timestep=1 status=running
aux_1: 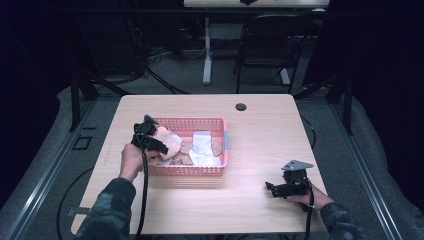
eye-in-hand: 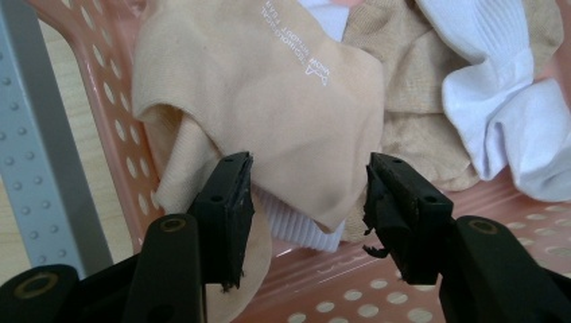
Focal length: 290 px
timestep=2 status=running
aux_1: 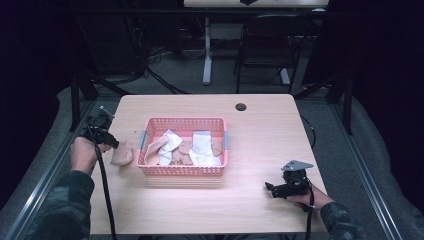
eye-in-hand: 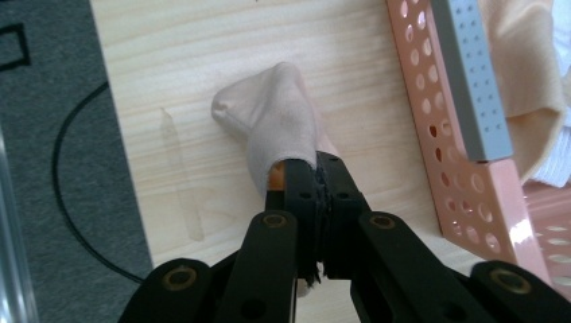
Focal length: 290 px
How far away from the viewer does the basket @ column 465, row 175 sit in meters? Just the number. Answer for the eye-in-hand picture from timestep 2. 0.150
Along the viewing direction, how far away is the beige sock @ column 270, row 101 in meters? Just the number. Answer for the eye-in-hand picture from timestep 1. 0.117
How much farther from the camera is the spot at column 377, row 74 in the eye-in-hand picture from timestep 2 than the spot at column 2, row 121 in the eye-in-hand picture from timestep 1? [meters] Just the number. 0.129
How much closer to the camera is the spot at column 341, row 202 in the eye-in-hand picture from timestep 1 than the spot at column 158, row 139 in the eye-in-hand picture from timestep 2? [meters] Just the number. 0.059
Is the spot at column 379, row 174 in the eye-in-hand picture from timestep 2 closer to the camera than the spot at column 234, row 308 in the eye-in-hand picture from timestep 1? Nope.
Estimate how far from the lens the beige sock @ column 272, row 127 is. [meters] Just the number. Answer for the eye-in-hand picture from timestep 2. 0.132
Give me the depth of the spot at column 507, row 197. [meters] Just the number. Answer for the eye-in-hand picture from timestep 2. 0.113
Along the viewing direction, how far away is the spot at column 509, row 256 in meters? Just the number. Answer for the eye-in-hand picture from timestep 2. 0.120
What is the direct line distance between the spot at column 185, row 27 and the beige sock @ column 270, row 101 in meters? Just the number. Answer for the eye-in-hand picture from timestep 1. 0.040
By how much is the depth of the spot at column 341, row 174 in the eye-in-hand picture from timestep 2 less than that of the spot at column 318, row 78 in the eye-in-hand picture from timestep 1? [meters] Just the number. 0.030
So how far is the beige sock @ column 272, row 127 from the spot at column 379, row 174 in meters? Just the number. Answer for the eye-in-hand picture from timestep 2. 0.095
